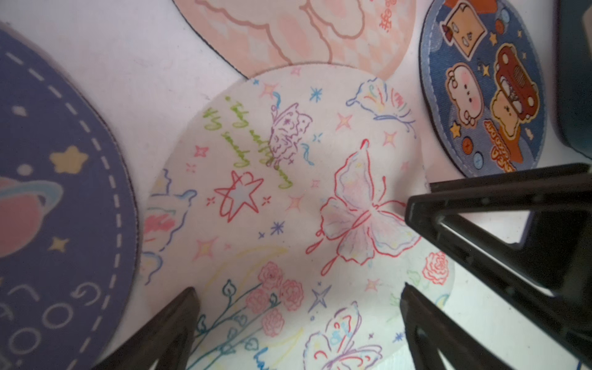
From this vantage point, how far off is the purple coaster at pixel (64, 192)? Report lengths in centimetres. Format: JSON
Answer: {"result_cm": 8.4}
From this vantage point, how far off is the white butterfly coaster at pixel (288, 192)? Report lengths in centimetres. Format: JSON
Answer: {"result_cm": 11.6}
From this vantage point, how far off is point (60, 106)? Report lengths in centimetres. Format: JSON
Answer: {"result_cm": 8.5}
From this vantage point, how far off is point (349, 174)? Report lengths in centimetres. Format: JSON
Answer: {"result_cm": 12.7}
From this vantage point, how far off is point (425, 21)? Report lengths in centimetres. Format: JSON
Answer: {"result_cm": 16.5}
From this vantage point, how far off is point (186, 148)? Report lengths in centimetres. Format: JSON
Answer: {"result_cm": 10.1}
